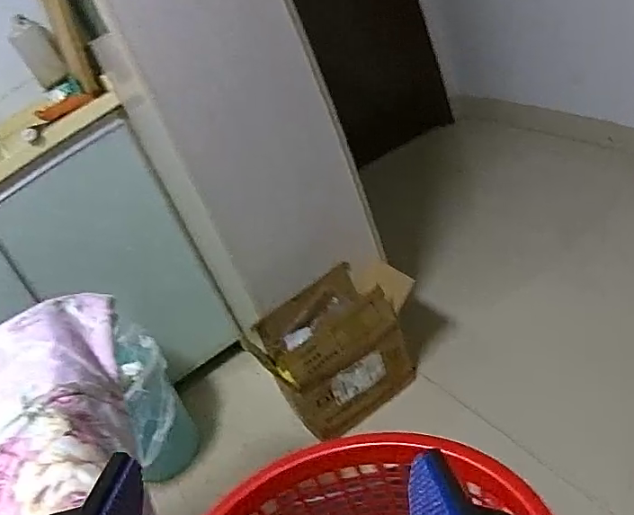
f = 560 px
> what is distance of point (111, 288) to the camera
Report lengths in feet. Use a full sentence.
Measured from the camera, point (111, 288) is 4.0 ft away.
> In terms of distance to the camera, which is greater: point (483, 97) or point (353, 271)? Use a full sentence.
When point (483, 97) and point (353, 271) are compared by camera distance, the farther is point (483, 97).
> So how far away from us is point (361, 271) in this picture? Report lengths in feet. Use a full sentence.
The depth at point (361, 271) is 4.0 ft.
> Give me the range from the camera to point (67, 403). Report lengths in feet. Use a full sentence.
Looking through the camera, point (67, 403) is about 1.3 ft away.
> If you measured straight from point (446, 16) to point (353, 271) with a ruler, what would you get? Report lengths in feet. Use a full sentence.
The actual distance between point (446, 16) and point (353, 271) is close to 4.7 ft.
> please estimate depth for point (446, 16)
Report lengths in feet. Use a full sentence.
The photo places point (446, 16) at a depth of 6.9 ft.
